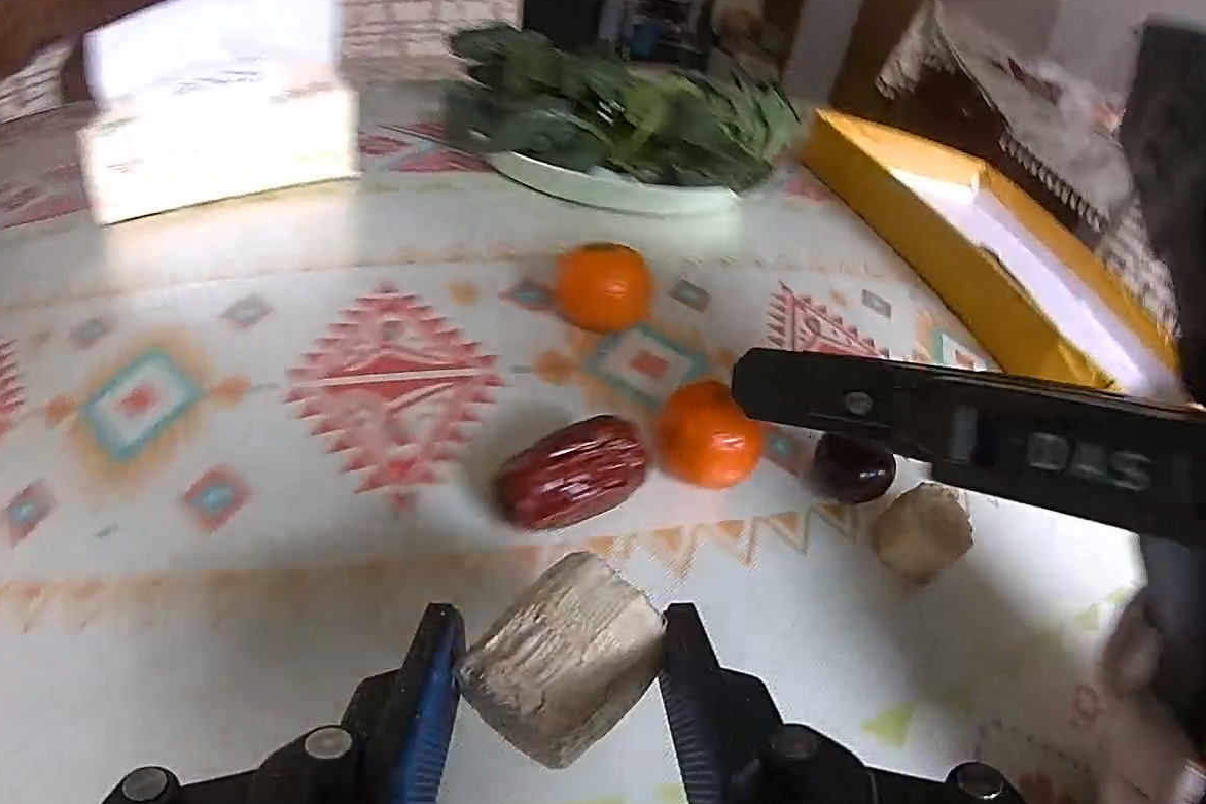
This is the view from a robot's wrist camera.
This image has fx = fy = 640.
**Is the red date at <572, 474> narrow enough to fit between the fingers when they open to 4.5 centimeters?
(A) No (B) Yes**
(B) Yes

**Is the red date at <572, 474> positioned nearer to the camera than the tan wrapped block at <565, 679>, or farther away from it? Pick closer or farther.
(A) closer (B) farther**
(B) farther

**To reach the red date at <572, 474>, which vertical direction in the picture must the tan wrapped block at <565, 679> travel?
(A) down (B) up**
(B) up

